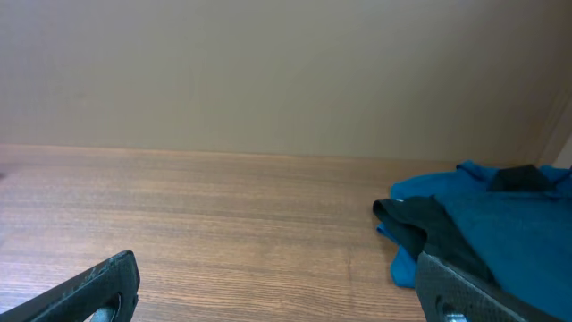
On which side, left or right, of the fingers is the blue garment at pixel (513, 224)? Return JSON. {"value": "right"}
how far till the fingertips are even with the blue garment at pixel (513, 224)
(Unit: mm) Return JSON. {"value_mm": 230}
